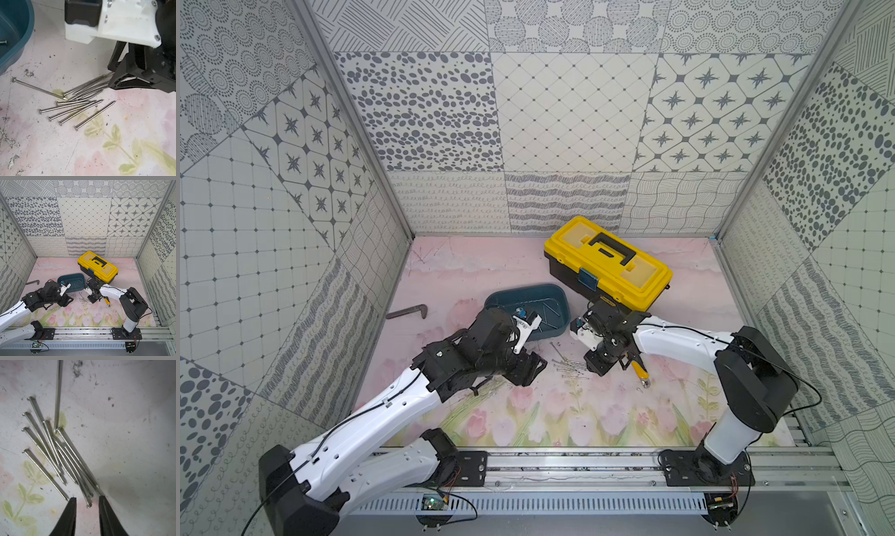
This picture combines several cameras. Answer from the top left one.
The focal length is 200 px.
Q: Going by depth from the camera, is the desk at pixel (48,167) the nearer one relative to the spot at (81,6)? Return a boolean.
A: false
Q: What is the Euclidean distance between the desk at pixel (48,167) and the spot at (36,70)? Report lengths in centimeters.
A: ~12.4 centimeters
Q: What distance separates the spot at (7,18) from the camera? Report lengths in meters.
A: 0.285 meters, roughly.
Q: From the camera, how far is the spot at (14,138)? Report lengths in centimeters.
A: It's about 25.4 centimeters away.
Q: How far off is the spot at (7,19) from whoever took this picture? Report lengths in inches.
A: It's roughly 11.3 inches from the lens.
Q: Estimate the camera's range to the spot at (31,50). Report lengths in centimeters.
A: It's about 29.2 centimeters away.
